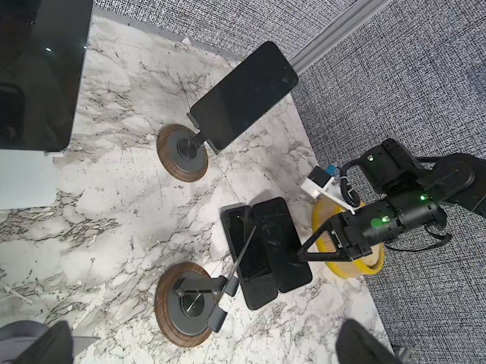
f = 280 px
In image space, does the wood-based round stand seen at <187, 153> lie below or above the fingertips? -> The wood-based round stand seen at <187, 153> appears above the fingertips in the picture.
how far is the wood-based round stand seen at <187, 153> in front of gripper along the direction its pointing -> Close to 34.1 centimetres.
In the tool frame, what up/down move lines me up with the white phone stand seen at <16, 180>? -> The TCP, moving up or down in the tool frame to center on the white phone stand seen at <16, 180>, needs to go 4.8 centimetres down.
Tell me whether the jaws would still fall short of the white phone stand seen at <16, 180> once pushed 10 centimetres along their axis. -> Yes
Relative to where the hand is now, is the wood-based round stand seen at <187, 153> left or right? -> Left, that's it.
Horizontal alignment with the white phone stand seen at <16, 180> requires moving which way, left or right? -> Left, no doubt.
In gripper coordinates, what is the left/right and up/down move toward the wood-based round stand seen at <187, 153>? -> The gripper should go 2.0 centimetres left and 8.4 centimetres down.
